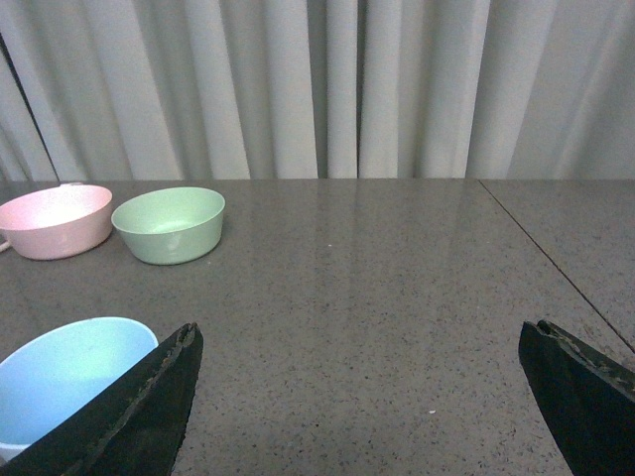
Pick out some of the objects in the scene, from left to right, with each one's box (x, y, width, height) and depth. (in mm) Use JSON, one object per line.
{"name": "light blue cup", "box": [0, 317, 158, 144], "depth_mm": 211}
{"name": "pink cup", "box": [0, 183, 112, 77], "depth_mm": 479}
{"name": "light green cup", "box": [111, 187, 114, 78], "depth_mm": 479}

